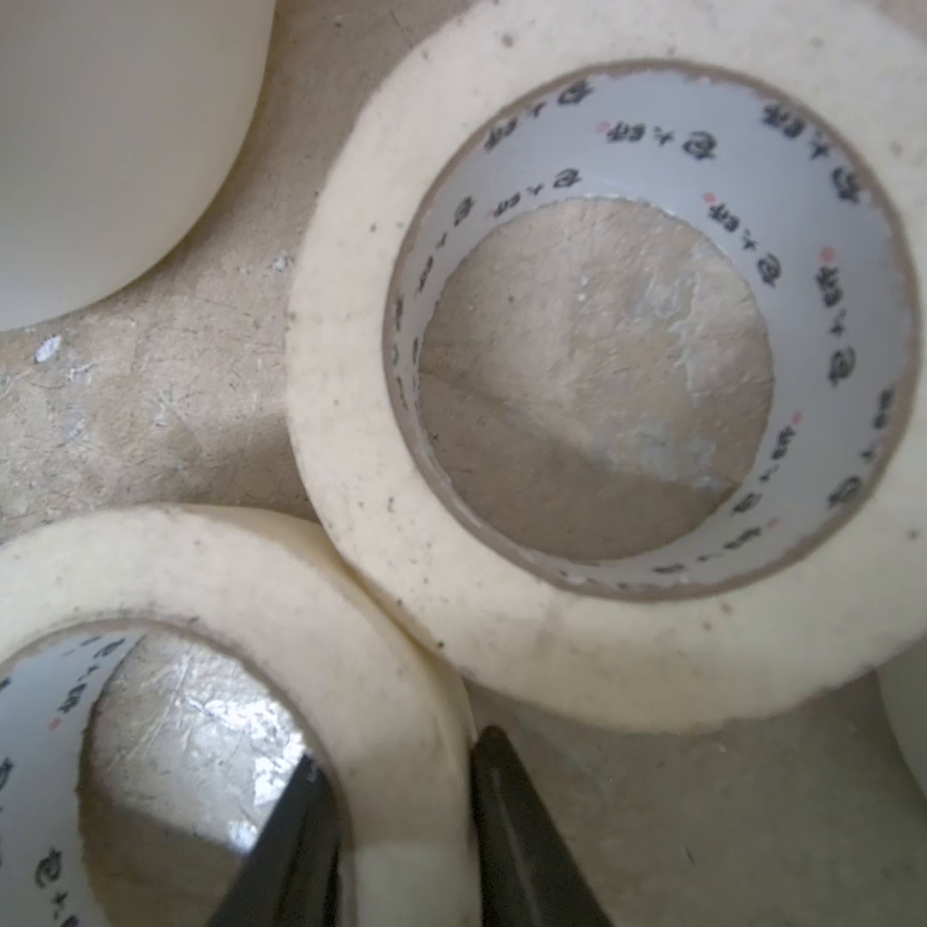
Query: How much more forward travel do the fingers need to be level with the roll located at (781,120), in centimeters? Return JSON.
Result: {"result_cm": 3.6}
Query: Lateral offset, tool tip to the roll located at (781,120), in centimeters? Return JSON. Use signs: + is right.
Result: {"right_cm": 6.0}
